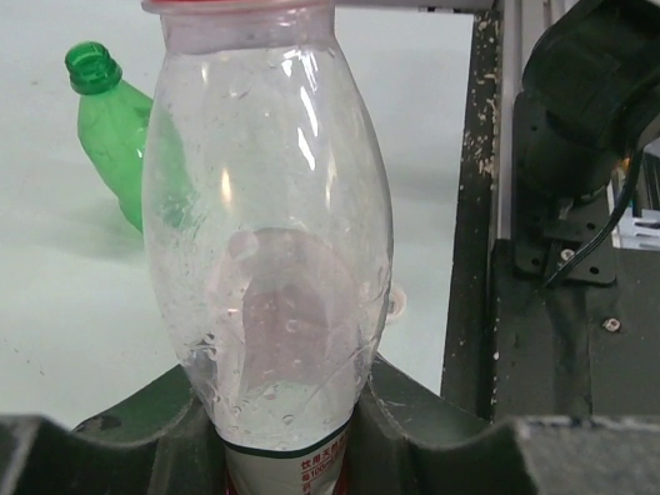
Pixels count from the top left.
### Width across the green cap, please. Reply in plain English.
The real width of the green cap is roughly 3 centimetres.

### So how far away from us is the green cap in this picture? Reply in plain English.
The z-distance from the camera to the green cap is 29 centimetres.

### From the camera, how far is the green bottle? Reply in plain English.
The green bottle has a depth from the camera of 31 centimetres.

